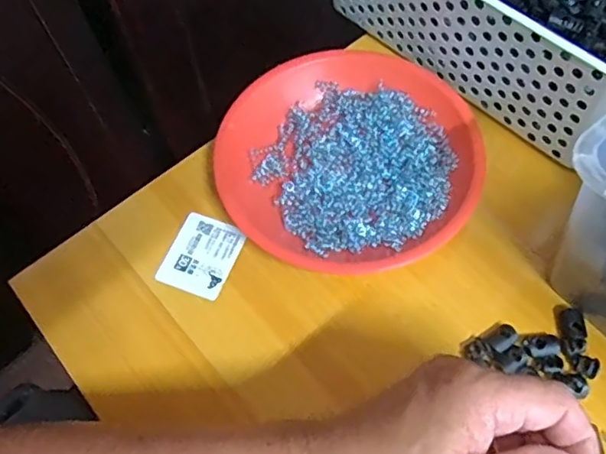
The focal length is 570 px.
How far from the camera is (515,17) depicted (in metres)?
0.366

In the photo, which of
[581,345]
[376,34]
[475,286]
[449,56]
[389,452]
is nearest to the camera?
[389,452]

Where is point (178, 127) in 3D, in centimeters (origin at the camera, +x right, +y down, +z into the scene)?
(-15.3, -12.3, 69.8)

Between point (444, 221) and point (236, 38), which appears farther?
point (236, 38)

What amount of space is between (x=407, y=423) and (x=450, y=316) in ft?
0.503

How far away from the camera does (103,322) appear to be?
0.393 meters

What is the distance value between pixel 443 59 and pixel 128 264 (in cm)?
29.0

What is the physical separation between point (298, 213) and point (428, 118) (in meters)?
0.129

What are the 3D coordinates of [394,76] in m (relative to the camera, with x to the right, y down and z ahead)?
(0.075, -0.124, 0.465)

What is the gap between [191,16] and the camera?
1.992 feet

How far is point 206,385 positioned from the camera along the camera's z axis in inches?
14.63

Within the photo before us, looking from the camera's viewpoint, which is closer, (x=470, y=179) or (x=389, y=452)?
(x=389, y=452)

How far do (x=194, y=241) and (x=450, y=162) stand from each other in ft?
0.652

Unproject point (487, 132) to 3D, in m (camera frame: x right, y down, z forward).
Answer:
(0.154, -0.079, 0.476)

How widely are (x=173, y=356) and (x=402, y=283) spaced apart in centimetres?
16.6

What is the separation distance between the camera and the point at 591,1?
473 millimetres

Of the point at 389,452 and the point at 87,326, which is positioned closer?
the point at 389,452

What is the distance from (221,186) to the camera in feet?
1.362

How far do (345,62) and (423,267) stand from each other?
18.6cm

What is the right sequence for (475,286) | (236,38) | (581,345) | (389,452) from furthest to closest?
(236,38)
(475,286)
(581,345)
(389,452)

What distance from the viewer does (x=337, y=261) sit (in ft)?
1.271

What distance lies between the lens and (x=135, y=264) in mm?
415

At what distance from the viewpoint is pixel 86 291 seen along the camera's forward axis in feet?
1.328
